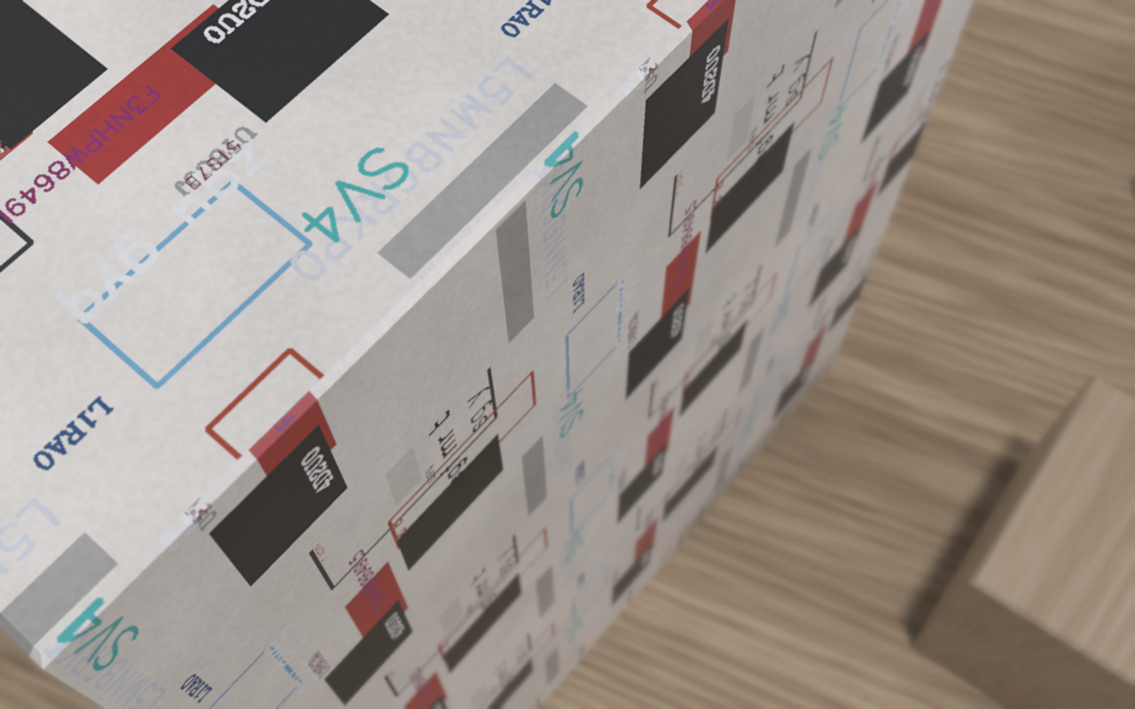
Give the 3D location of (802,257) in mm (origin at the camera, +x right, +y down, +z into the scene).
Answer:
(41, -17, 243)

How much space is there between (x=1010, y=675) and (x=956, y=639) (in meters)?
0.013

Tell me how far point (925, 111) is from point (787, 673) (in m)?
0.138

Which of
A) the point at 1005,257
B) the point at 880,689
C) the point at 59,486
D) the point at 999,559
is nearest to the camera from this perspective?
the point at 59,486

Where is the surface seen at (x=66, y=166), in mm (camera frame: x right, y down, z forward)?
(-46, -17, 130)

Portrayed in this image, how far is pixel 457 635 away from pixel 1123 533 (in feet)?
0.470

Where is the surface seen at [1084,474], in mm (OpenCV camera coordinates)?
(105, 24, 285)

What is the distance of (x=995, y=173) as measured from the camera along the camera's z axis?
1.244ft

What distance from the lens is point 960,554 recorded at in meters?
0.334

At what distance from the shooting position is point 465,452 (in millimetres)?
162

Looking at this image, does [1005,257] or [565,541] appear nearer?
[565,541]

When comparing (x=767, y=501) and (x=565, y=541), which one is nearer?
(x=565, y=541)

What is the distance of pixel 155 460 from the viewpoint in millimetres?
117

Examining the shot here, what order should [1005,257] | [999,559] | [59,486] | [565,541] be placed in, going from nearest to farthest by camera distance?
[59,486] < [565,541] < [999,559] < [1005,257]

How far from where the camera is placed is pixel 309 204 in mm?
128

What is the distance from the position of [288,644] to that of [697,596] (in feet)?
0.618

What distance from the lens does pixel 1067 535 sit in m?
0.279

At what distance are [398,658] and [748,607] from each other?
5.94 inches

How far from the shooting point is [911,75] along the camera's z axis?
0.224 metres

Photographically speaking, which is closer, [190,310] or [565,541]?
[190,310]

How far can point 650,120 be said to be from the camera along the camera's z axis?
143mm

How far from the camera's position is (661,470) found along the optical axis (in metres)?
0.261
